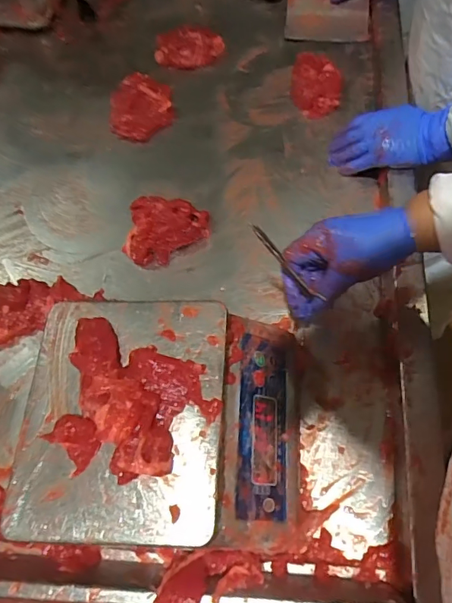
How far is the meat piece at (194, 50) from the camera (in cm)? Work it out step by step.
Opposite edges: (155, 47), (225, 47)
Physical size: about 11.7 cm
Size in pixels = 225 - 155 = 70 px
Focal length: about 450 px
Depth = focal length * physical size / size in pixels = 450 * 11.7 / 70 = 75.2 cm
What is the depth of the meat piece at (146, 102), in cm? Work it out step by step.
Opposite edges: (140, 72), (140, 142)
Physical size: about 11.2 cm
Size in pixels = 142 - 72 = 70 px
Depth = focal length * physical size / size in pixels = 450 * 11.2 / 70 = 72.0 cm
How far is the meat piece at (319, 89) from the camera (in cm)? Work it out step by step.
Opposite edges: (313, 52), (313, 118)
Physical size: about 10.2 cm
Size in pixels = 118 - 52 = 66 px
Depth = focal length * physical size / size in pixels = 450 * 10.2 / 66 = 69.5 cm
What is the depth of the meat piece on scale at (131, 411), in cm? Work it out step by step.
Opposite edges: (68, 358), (221, 404)
Physical size: about 14.1 cm
Size in pixels = sqrt((221 - 68)^2 + (404 - 358)^2) = 160 px
Depth = focal length * physical size / size in pixels = 450 * 14.1 / 160 = 39.7 cm
